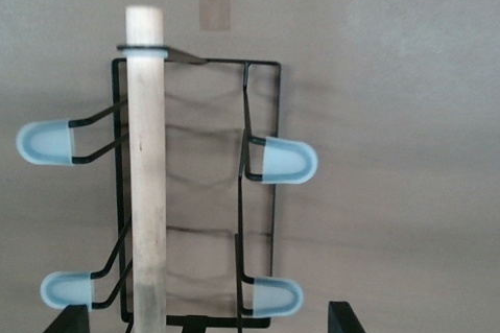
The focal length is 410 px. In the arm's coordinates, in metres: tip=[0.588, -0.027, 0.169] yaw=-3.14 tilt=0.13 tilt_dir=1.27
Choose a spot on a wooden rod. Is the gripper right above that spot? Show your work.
Wooden rod: at (143, 20)
Going straight down, the gripper lands at: (232, 186)
Error right in the image ~ -0.021 m
Error up in the image ~ 0.114 m
Image right, in the arm's axes = (cos(yaw), sin(yaw)) = (cos(-3.14), sin(-3.14)) = (-1.000, -0.002)
Image up, in the arm's axes = (-sin(yaw), cos(yaw)) = (0.002, -1.000)
Move = error right * image right + error up * image up = -0.021 * (-1.000, -0.002) + 0.114 * (0.002, -1.000) = (0.021, -0.114) m
Target = tip + move = (0.588, -0.027) + (0.021, -0.114) = (0.609, -0.141) m
Length of the move = sqrt(0.021**2 + (-0.114)**2) = 0.116 m
Lined up (within 0.02 m)? 0.116 >= 0.02, so no
